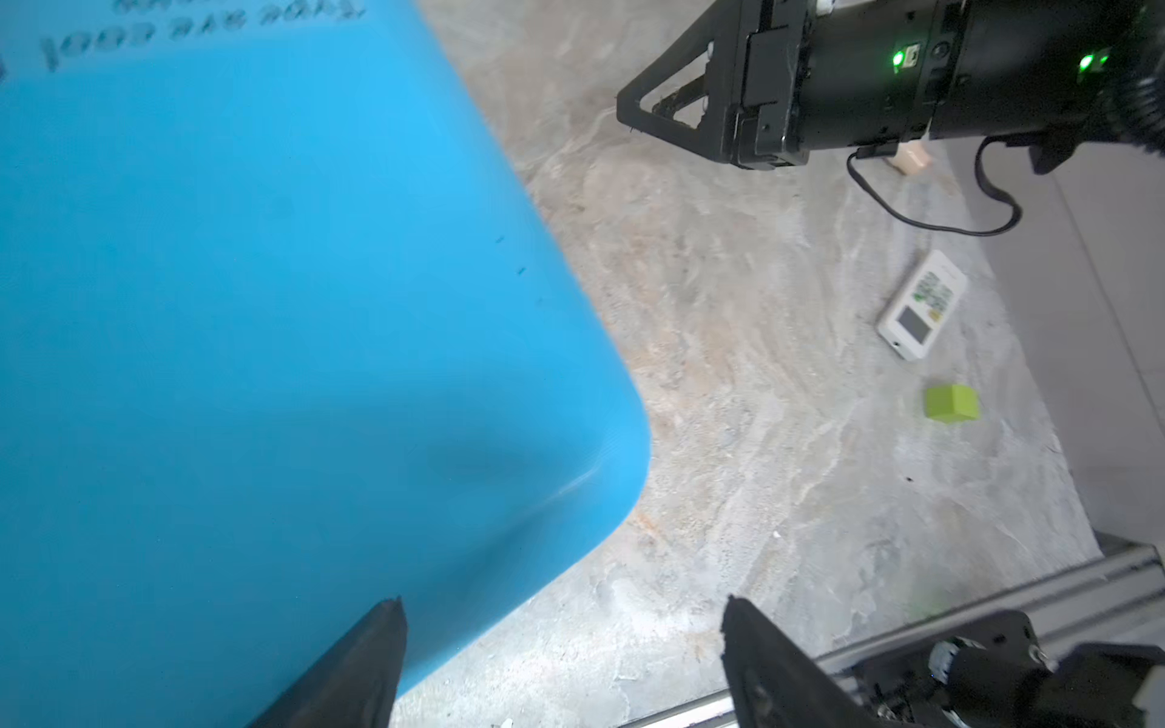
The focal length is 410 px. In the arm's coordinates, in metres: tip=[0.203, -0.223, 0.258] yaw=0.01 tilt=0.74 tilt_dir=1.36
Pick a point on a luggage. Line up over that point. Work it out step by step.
Luggage: pixel (252, 315)
Where the gripper would land: (532, 578)
Gap right in the image ≈ -0.085 m
Gap up in the image ≈ 0.074 m
Image right, in the arm's axes = (cos(yaw), sin(yaw)) = (cos(0.01), sin(0.01)) = (1.000, 0.010)
Image up, in the arm's axes = (-sin(yaw), cos(yaw)) = (-0.010, 1.000)
Move = gap right · image right + gap up · image up = -0.085 · (1.000, 0.010) + 0.074 · (-0.010, 1.000) = (-0.086, 0.073) m
Goal = tip + move = (0.203, -0.223) + (-0.086, 0.073) = (0.117, -0.150) m
Distance to move = √((-0.086)² + 0.073²) = 0.113 m
Lined up to begin with (within 0.02 m)? 0.113 ≥ 0.02, so no
